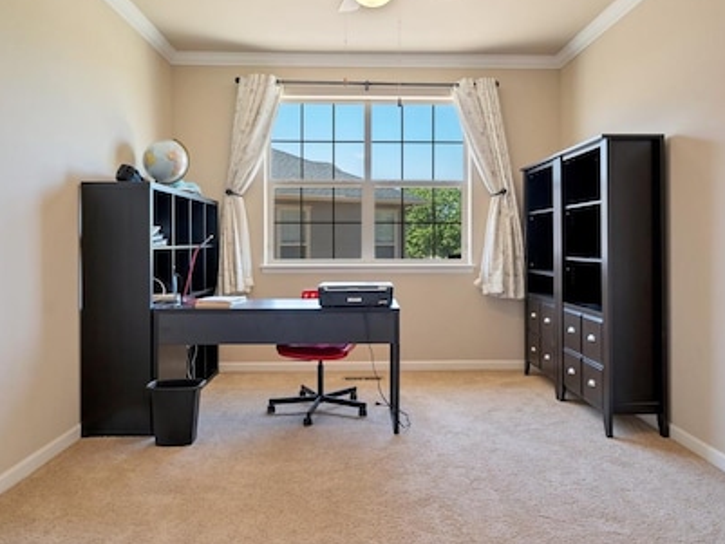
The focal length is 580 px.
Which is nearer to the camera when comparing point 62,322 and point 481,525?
point 481,525

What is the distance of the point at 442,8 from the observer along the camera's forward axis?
377 cm

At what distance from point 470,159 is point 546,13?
4.64 feet

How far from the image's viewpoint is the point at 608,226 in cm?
322

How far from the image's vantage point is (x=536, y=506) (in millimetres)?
2480

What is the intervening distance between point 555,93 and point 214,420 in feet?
12.4

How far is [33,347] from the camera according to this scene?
2.87 metres

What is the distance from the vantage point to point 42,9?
2.85 m

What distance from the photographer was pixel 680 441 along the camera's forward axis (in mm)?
3181

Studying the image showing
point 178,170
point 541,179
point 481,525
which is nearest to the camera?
point 481,525

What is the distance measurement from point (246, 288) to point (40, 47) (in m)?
2.42

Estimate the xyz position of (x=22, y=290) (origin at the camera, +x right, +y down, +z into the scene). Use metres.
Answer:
(-1.59, 0.08, 2.76)

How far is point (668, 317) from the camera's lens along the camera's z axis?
3.24m

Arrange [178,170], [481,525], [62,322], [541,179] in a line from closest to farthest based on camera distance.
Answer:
[481,525]
[62,322]
[178,170]
[541,179]

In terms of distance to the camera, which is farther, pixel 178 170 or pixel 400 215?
pixel 400 215

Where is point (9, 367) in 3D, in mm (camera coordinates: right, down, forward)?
(-1593, 428, 2684)

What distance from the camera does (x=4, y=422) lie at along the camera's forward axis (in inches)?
105

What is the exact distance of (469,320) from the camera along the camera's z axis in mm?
4954

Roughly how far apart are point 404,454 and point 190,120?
10.8 feet

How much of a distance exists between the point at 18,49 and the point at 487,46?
3312mm

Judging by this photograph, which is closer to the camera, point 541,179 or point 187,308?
point 187,308

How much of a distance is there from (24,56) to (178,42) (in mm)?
2004

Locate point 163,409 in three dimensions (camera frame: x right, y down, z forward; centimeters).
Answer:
(-107, 73, 320)
